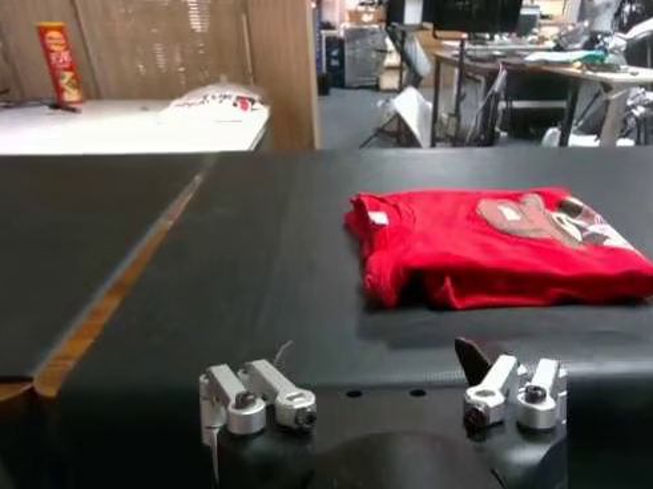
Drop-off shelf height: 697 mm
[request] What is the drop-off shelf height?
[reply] The drop-off shelf height is 697 mm.
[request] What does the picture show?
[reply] A folded red garment with a printed design lies on a black surface, with metal gripper parts in the foreground and a cluttered room behind.
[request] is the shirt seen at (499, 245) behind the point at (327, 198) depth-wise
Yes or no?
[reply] no
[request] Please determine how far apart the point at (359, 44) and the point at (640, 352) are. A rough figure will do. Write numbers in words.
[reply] six hundred fifty-six centimetres
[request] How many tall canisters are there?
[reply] Just one.
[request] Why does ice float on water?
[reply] Ice floats because it is less dense than liquid water.
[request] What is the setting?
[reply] It is a cluttered indoor workspace with desks and equipment in the background.
